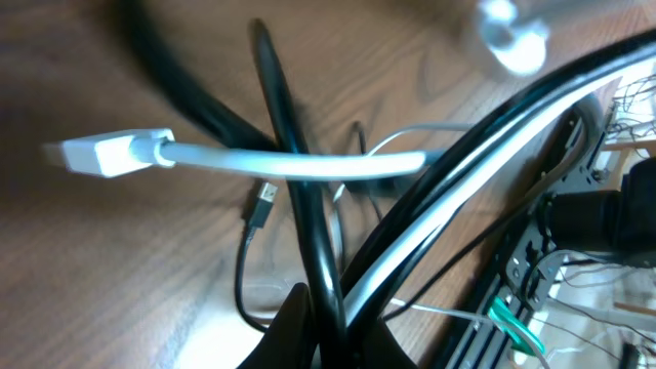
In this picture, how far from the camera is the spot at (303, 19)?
Approximately 29.2 cm.

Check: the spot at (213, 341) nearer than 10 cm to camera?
No.

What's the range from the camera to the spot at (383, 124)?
Approximately 31.5 cm.

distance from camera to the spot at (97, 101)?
Approximately 21.4 cm.

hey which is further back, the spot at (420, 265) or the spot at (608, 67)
The spot at (420, 265).

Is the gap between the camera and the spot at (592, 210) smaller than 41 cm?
Yes.

